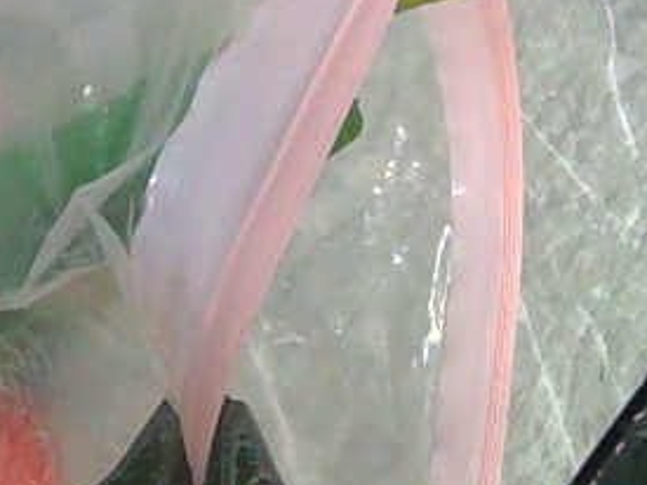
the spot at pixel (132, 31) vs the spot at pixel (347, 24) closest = spot at pixel (347, 24)
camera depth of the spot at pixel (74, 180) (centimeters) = 35.1
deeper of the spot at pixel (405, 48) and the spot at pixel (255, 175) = spot at pixel (405, 48)
